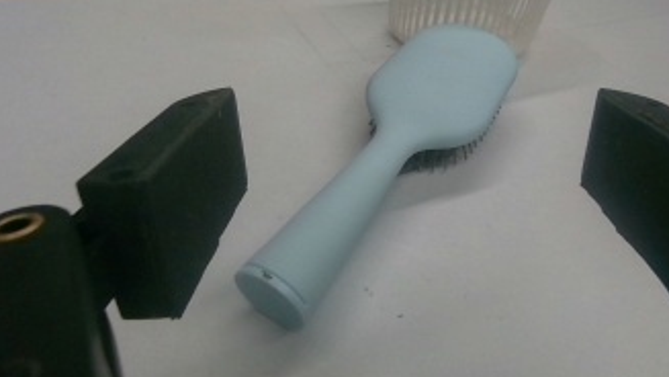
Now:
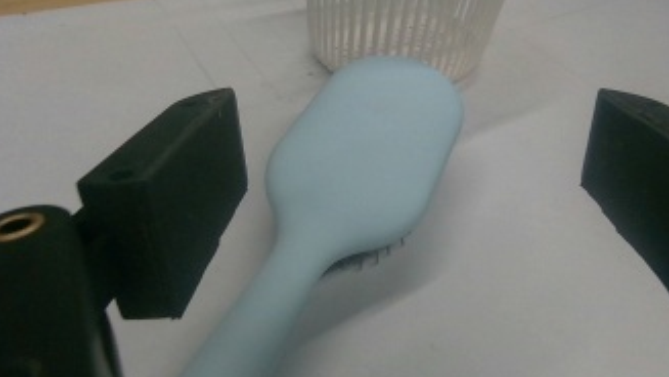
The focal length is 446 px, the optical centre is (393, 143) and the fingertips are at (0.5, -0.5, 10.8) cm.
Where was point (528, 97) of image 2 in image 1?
[569, 78]
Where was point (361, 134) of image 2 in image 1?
[438, 69]
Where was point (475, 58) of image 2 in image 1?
[524, 45]
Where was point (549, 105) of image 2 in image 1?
[586, 85]
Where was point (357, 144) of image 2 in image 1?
[435, 75]
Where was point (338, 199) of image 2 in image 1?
[422, 108]
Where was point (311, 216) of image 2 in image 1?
[402, 116]
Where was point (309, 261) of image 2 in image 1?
[399, 148]
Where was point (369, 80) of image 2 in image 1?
[442, 37]
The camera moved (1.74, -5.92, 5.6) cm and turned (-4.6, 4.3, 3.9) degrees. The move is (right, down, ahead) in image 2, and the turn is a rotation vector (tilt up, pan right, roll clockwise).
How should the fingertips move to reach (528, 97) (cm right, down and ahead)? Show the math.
Same point in image 1: (569, 78)
Lens distortion: small
With the camera's turn undone = (569, 78) rotated by (4.6, -4.3, -3.9) degrees = (528, 32)
Parallax in y = 32 - 97 = -65 px
Pixels from centre = 32 - 143 = -111 px
Depth = (focal length · move down - pixels from centre · move ahead) / parallax = (446 · (-5.92) - (-111) · 5.6) / (-65) = (-2640.32 - (-621.6)) / (-65) = -2018.72 / (-65) = 31.1 cm
Right of the camera = (x - centre x) · depth / focal length = (528 - 393) · 31.1 / 446 = 9.4 cm
Down from the camera = (y - centre y) · depth / focal length = (97 - 143) · 31.1 / 446 = -3.2 cm
From the fingertips = (right, down, depth) - fingertips = (9.4, -3.2, 31.1) - (0.5, -0.5, 10.8) = (8.9, -2.7, 20.3) cm
Between the fingers? no
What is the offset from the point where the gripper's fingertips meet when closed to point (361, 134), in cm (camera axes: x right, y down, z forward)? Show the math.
Same point in image 1: (438, 69)
Lens distortion: small
With the camera's turn undone = (438, 69) rotated by (4.6, -4.3, -3.9) degrees = (398, 30)
Parallax in y = 30 - 134 = -104 px
Pixels from centre = 30 - 143 = -113 px
Depth = (focal length · move down - pixels from centre · move ahead) / parallax = (446 · (-5.92) - (-113) · 5.6) / (-104) = (-2640.32 - (-632.8)) / (-104) = -2007.52 / (-104) = 19.3 cm
Right of the camera = (x - centre x) · depth / focal length = (361 - 393) · 19.3 / 446 = -1.4 cm
Down from the camera = (y - centre y) · depth / focal length = (134 - 143) · 19.3 / 446 = -0.4 cm
From the fingertips = (right, down, depth) - fingertips = (-1.4, -0.4, 19.3) - (0.5, -0.5, 10.8) = (-1.9, 0.1, 8.5) cm
Between the fingers? no
